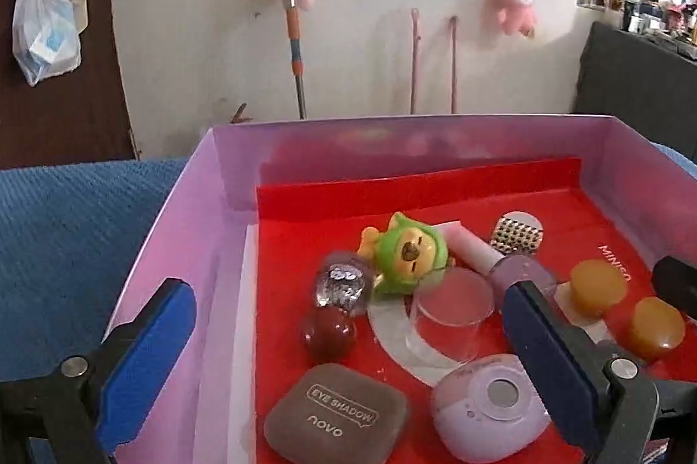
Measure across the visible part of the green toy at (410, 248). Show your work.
True span ≈ 3.9 cm
Edge pixels: (375, 267), (440, 234)
Apparent span = √((440 − 375)² + (267 − 234)²) = 73 px
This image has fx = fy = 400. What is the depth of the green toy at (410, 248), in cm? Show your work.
Depth = focal length × true span ÷ apparent span = 400 × 3.9 ÷ 73 = 21.4 cm
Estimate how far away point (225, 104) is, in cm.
135.8
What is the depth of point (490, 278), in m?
0.20
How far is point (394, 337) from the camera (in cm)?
18.7
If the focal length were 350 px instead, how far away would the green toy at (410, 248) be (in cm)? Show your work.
Depth = focal length × true span ÷ apparent span = 350 × 3.9 ÷ 73 = 18.7 cm
